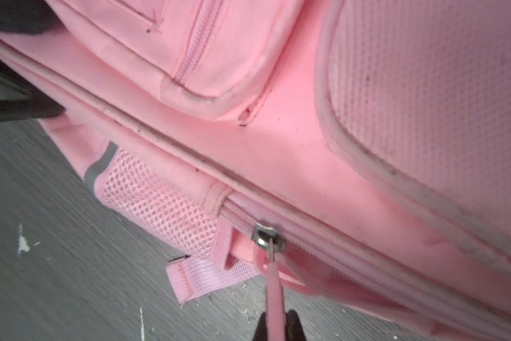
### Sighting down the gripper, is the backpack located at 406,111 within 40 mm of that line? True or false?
false

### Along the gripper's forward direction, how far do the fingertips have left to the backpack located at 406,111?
The backpack located at 406,111 is 1.7 cm ahead.

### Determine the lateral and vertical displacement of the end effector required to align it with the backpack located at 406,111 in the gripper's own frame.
Shift 3.3 cm to the right and 7.1 cm up.

